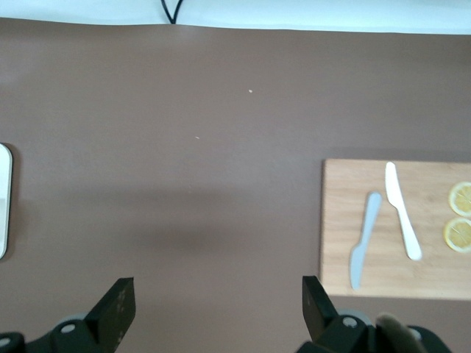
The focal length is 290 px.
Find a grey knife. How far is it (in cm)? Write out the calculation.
Pixel: (373, 200)
Opposite edges: (351, 285), (375, 192)
Apparent span = √((375 - 351)² + (285 - 192)²) = 96 px
True span ≈ 16.7 cm
Distance = focal length · true span / apparent span = 290 · 16.7 / 96 = 50.4 cm
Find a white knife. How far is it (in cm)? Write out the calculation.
Pixel: (393, 189)
Opposite edges: (386, 165), (415, 259)
Apparent span = √((415 - 386)² + (259 - 165)²) = 98 px
True span ≈ 17.2 cm
Distance = focal length · true span / apparent span = 290 · 17.2 / 98 = 50.9 cm
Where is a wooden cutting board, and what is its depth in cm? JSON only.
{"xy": [440, 275], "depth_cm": 49.3}
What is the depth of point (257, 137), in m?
0.51
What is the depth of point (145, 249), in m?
0.51
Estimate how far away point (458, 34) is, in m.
0.51
